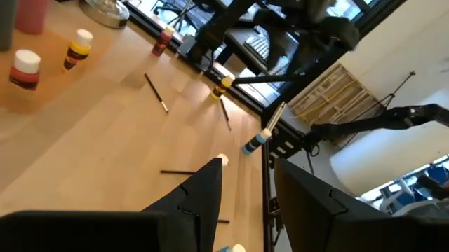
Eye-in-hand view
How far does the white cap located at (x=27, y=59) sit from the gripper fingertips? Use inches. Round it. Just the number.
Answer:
15
